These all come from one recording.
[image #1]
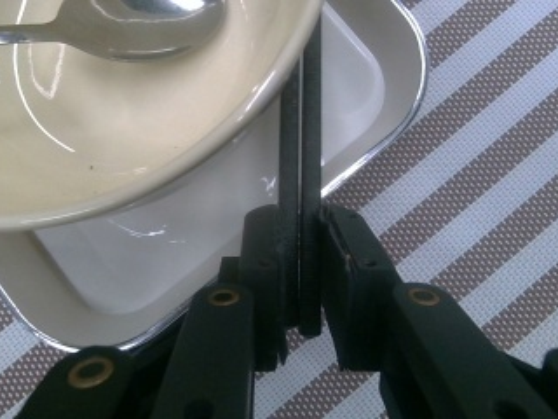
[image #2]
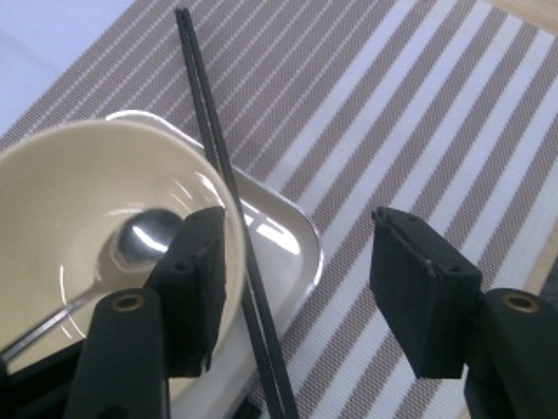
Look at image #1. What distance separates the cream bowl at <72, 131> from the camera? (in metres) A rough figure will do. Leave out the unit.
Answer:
0.12
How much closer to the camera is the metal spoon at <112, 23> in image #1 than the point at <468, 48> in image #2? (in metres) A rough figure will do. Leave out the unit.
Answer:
0.15
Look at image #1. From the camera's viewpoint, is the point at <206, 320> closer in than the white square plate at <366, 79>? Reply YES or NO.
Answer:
YES
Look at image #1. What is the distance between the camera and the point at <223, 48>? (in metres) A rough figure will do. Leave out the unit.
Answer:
0.12
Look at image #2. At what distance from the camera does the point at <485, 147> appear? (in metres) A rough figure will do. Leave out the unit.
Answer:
0.23
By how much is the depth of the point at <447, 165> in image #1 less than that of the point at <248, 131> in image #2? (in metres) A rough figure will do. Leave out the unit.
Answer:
0.09
